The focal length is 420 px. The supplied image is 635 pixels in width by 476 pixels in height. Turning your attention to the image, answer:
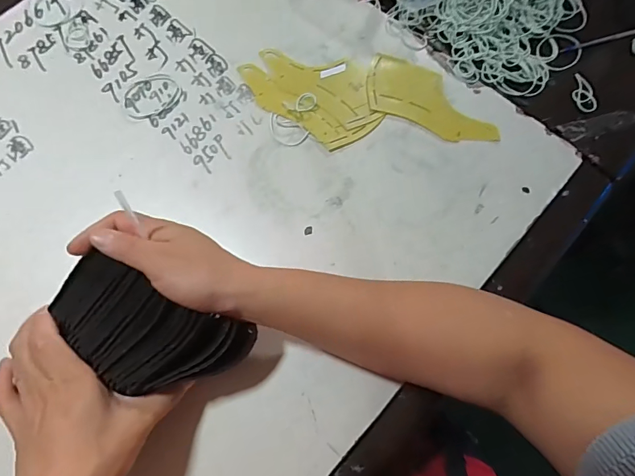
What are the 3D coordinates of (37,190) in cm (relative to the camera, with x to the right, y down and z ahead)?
(-27.1, -4.6, 40.9)

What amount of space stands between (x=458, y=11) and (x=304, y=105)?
8.24 inches

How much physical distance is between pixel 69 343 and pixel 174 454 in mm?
125

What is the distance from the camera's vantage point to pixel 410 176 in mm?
417

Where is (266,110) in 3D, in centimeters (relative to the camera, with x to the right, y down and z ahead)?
(-5.3, -13.3, 43.9)

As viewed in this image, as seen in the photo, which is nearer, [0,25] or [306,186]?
[306,186]

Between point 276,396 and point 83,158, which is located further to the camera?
point 83,158

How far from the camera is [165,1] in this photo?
0.484 metres

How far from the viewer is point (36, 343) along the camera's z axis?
0.955ft

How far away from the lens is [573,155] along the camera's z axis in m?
0.425

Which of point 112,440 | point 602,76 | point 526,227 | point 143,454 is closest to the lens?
point 112,440

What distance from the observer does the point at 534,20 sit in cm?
47.1

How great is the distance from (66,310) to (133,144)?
193 millimetres

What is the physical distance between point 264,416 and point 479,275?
226mm

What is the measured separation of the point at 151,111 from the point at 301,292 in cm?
27.1

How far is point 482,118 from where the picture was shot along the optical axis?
1.453 ft

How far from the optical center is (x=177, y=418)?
34.9 cm

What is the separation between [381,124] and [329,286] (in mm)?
206

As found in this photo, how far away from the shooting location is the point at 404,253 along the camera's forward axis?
390 millimetres

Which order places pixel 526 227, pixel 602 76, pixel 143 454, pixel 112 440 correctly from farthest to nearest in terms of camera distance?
pixel 602 76, pixel 526 227, pixel 143 454, pixel 112 440

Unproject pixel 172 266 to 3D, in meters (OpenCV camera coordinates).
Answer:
(-0.100, 0.019, 0.291)

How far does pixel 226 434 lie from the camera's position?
1.133 feet

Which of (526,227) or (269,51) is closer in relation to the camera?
(526,227)
